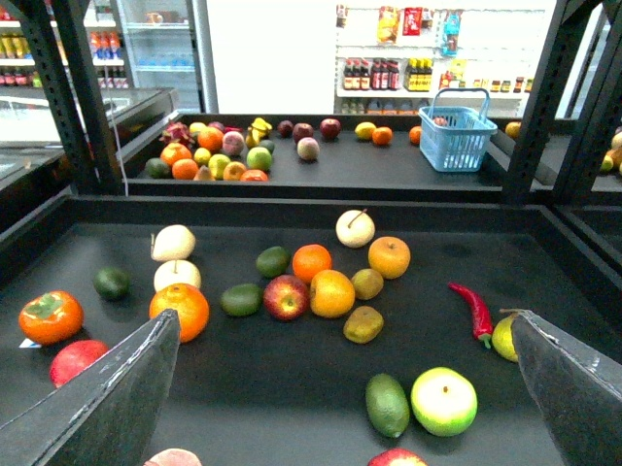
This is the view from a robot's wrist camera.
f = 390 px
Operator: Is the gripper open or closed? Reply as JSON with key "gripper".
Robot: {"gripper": "open"}
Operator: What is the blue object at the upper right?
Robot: It is a light blue basket with a handle.
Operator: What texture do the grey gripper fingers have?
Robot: They have a fine, streaky texture of thin lines.
Operator: If I'm looking through this camera, how far away is the spot at (285, 412)? No need to be exact. Use a full sentence.
Robot: The picture puts the spot at (285, 412) at a depth of 54cm.
